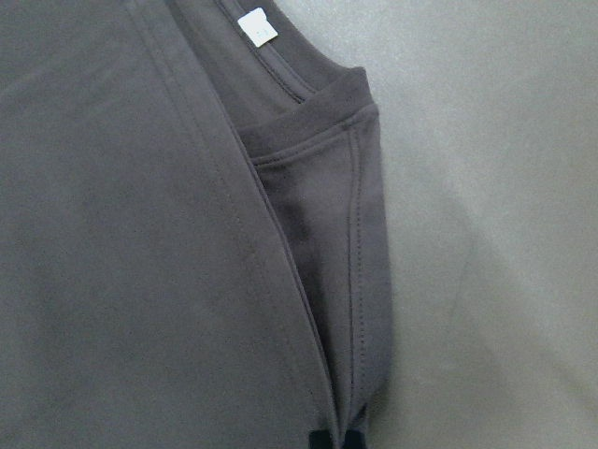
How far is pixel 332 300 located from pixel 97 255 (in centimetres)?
13.1

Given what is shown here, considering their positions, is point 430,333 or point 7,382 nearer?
point 430,333

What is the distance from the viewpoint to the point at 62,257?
0.773ft

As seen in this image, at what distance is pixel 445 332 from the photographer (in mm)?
183

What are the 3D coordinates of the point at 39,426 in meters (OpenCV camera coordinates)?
(-0.131, 0.102, 0.216)

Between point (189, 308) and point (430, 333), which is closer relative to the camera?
point (430, 333)

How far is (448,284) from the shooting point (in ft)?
0.607

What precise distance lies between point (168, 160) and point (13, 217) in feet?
0.322

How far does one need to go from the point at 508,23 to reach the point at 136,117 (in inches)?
7.60

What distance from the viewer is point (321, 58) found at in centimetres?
20.7

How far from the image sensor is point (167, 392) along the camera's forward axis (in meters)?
0.206

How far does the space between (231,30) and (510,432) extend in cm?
22.3

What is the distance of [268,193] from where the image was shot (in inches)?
8.11

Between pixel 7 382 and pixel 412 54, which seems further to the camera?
pixel 7 382

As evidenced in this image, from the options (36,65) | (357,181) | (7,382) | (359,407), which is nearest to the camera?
(359,407)

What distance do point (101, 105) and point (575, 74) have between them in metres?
0.241

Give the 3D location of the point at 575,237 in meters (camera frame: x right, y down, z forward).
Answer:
(0.115, 0.006, 0.180)

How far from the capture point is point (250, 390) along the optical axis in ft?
0.643

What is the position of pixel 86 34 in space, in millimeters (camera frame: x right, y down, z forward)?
(-124, -110, 250)

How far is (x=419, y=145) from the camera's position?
0.195m

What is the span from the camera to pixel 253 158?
21.0cm

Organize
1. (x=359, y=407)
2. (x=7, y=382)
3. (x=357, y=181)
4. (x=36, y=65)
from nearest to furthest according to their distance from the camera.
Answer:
(x=359, y=407) < (x=357, y=181) < (x=7, y=382) < (x=36, y=65)

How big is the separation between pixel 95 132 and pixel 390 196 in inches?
6.63
